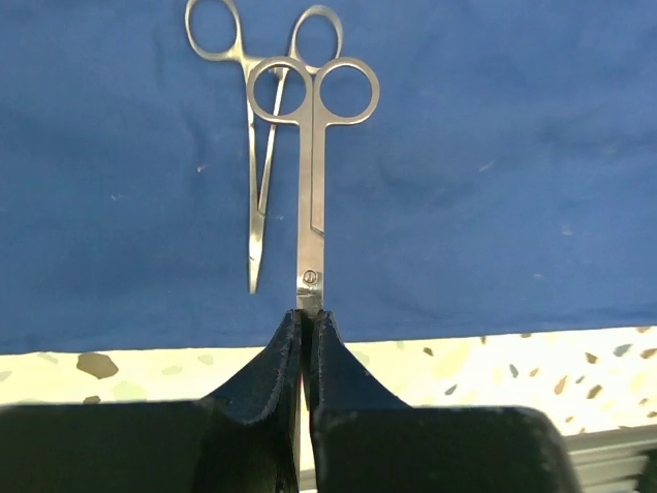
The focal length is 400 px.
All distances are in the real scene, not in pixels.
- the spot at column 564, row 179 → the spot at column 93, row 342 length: 0.274 m
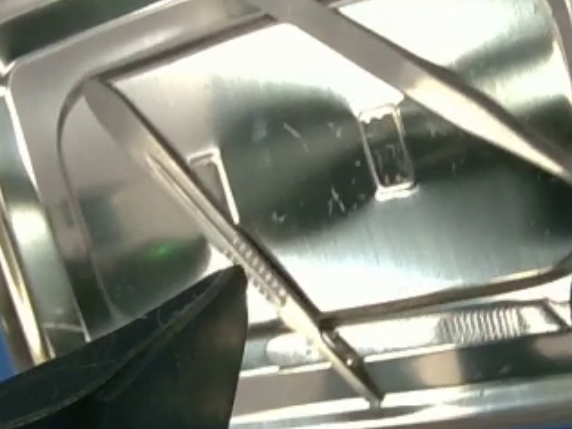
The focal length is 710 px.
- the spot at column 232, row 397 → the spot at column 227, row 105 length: 0.102 m
